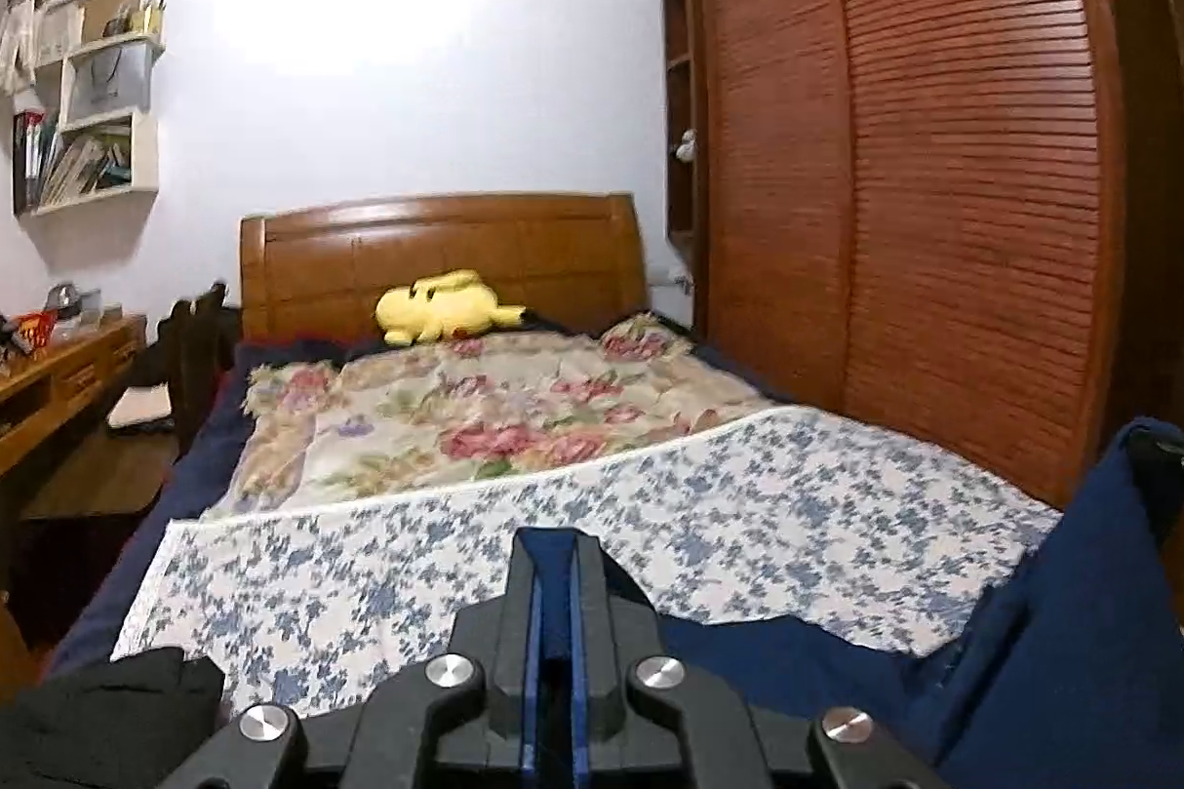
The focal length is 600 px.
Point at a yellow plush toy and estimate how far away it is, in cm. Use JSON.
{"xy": [451, 305], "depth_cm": 182.0}
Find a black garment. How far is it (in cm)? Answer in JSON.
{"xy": [120, 719], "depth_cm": 37.3}
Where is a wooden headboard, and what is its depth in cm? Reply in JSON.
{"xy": [564, 256], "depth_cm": 207.1}
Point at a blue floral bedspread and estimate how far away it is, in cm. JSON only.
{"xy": [846, 526], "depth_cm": 83.3}
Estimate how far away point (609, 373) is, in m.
1.627
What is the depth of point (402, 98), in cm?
184.1
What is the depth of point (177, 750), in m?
0.375
